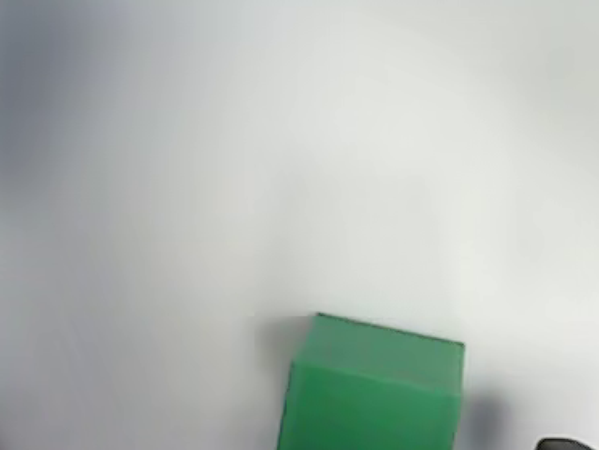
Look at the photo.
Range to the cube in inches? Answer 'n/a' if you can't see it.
Approx. 3.9 inches.
